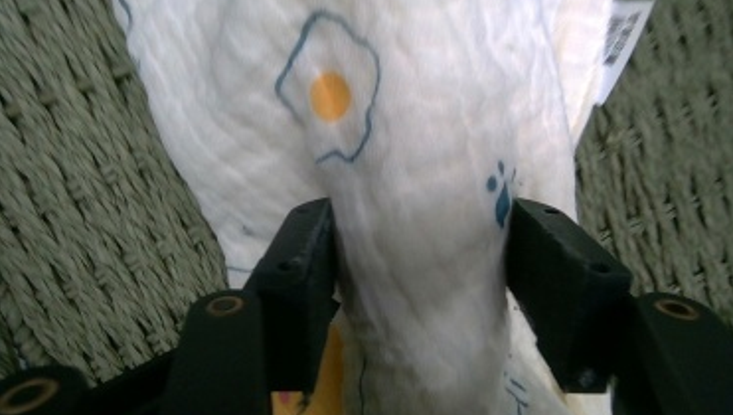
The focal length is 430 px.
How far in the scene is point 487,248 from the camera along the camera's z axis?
8.8cm

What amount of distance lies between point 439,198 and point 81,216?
0.353 feet

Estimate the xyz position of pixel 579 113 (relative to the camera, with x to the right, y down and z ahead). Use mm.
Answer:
(60, -27, 118)

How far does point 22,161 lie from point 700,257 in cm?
21.2

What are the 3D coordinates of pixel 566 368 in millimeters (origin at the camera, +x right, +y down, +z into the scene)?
(34, 27, 71)

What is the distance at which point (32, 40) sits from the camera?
12.1 cm

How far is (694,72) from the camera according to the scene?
0.420ft

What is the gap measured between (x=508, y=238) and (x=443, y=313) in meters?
0.022

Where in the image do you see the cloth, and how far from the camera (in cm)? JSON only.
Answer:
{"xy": [402, 97], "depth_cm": 8.2}

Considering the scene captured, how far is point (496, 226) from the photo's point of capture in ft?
0.289

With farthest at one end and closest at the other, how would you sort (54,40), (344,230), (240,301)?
(54,40)
(344,230)
(240,301)

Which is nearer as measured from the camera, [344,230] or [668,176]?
[344,230]

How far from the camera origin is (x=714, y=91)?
0.423 ft

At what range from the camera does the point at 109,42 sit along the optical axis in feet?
0.402

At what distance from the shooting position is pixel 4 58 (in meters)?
0.122

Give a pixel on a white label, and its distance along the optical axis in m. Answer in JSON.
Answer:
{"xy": [625, 34], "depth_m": 0.122}

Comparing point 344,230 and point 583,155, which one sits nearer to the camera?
point 344,230

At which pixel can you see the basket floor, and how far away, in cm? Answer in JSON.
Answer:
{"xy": [74, 166], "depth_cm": 12.5}

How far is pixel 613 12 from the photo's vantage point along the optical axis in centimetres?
12.1

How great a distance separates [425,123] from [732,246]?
0.126 m
